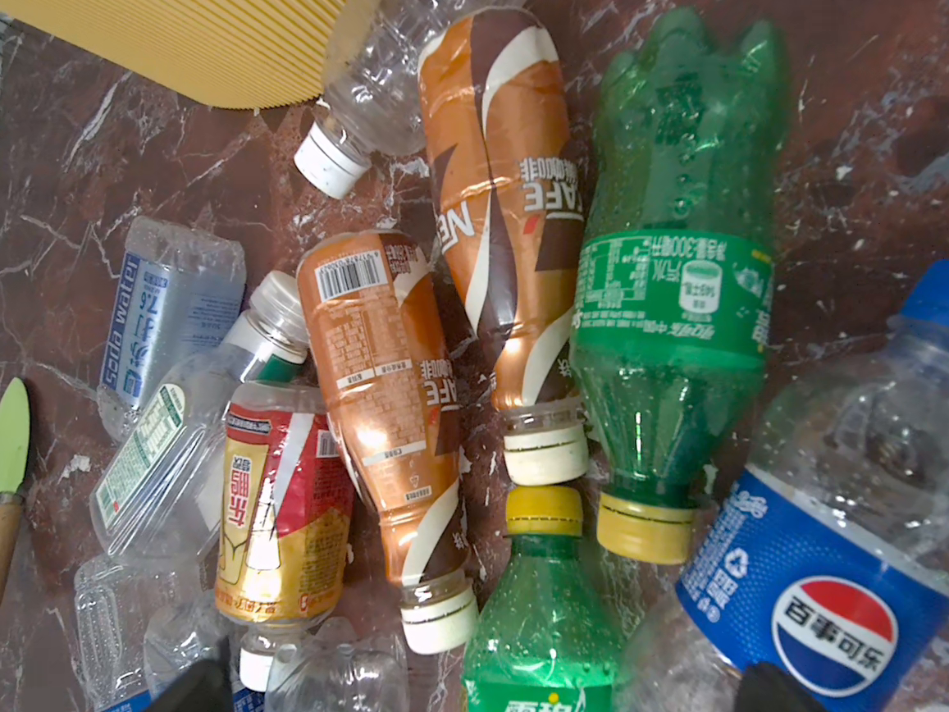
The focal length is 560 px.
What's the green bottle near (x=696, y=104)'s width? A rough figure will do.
2 inches
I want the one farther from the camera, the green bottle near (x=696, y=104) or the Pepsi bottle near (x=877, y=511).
the green bottle
